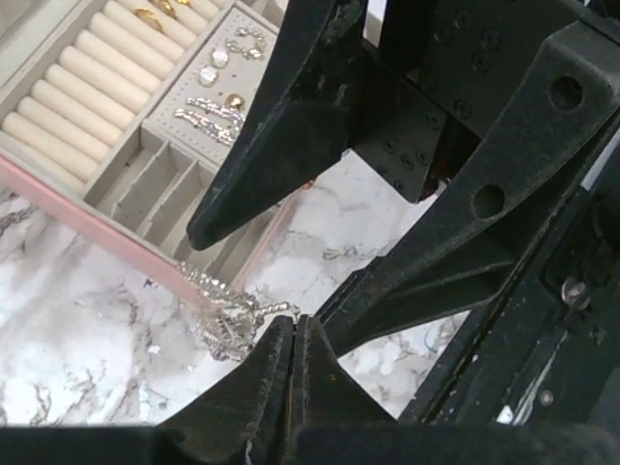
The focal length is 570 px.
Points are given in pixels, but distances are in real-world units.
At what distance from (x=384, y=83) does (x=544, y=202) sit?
2.80 inches

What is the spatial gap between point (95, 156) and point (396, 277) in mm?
242

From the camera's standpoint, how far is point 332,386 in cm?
9.4

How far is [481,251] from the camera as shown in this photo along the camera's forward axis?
0.590ft

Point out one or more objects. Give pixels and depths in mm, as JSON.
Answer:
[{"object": "open pink jewellery box", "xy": [25, 171], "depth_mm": 319}]

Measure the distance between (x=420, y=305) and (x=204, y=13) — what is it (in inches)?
10.93

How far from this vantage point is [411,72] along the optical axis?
0.622ft

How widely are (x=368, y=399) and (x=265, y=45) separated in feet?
1.090

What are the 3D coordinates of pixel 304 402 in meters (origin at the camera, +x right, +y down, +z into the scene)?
(-0.001, 0.026, 0.087)

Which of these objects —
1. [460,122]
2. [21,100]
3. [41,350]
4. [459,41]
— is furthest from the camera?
[41,350]

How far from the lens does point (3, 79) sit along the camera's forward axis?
1.064 ft

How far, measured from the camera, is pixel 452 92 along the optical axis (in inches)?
6.85

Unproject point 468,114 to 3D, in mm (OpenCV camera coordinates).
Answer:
(48, -36, 173)

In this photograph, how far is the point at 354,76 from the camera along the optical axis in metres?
0.198

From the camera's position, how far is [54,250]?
388 millimetres

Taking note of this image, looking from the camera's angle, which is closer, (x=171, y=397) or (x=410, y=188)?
(x=410, y=188)

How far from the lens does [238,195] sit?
198mm

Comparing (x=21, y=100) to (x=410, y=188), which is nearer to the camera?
(x=410, y=188)
